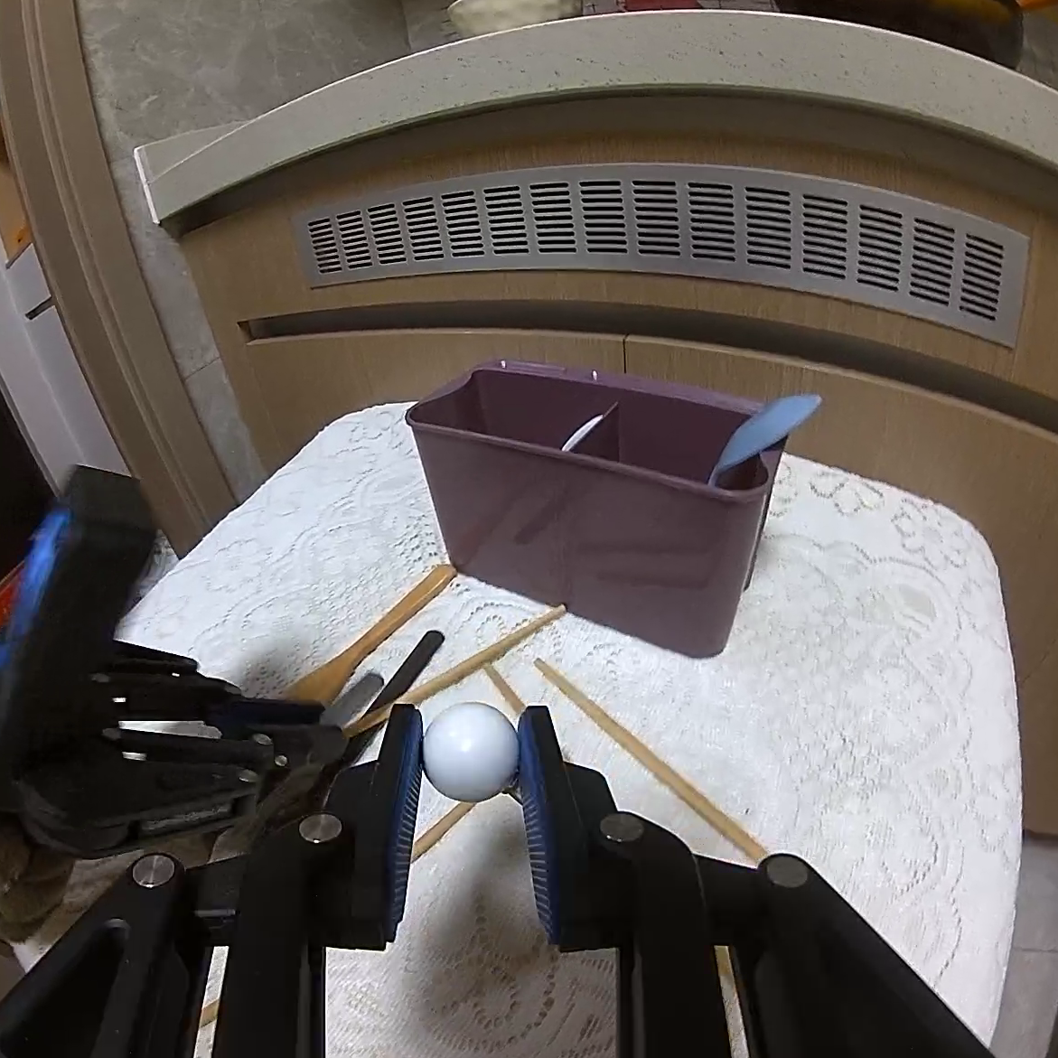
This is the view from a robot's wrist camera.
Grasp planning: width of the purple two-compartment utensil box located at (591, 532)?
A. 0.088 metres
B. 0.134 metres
B. 0.134 metres
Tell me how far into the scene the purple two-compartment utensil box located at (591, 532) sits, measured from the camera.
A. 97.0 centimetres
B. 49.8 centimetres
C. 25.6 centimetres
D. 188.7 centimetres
C. 25.6 centimetres
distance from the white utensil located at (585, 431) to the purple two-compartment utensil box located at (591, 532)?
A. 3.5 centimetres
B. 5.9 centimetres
B. 5.9 centimetres
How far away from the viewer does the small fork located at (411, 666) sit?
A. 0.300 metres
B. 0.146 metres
A. 0.300 metres
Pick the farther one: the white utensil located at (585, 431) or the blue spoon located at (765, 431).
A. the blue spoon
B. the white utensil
B. the white utensil
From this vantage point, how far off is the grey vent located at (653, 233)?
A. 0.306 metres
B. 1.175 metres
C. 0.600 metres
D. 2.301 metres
A. 0.306 metres
